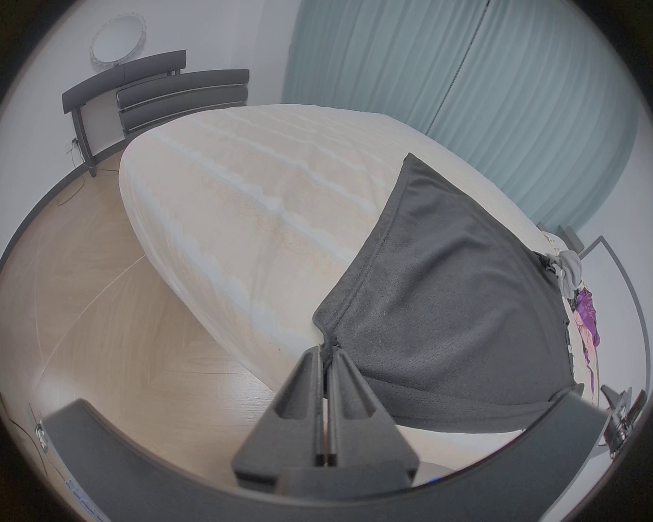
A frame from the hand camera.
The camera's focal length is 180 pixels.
the point at (x=427, y=236) z distance from camera - 184 mm
measured distance the point at (x=343, y=238) to the point at (x=297, y=347) - 94 mm
the point at (x=451, y=226) depth value - 210 mm
